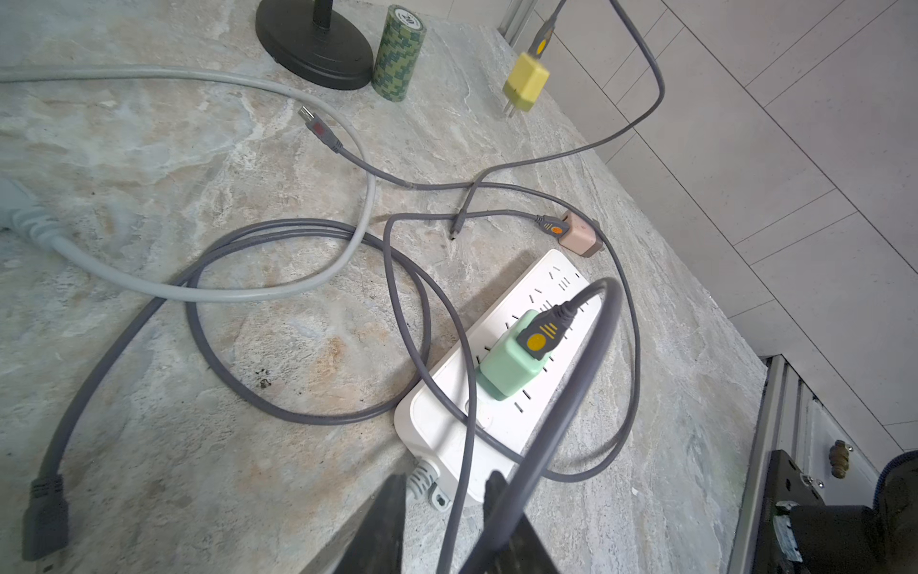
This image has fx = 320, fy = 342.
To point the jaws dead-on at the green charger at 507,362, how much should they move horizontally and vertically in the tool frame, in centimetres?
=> It's 3.5 centimetres right and 2.3 centimetres down.
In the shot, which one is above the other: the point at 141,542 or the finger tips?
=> In the shot, the finger tips are above the point at 141,542.
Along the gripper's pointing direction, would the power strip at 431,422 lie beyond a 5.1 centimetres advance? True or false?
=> True.
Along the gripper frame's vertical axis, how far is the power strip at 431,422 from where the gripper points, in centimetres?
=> Move the gripper 5.1 centimetres down.
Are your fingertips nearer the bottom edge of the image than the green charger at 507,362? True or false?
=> True.
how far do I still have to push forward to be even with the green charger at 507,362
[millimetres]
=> Roughly 85 millimetres ahead of the tips.
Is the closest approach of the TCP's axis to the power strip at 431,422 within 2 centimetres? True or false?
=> False.
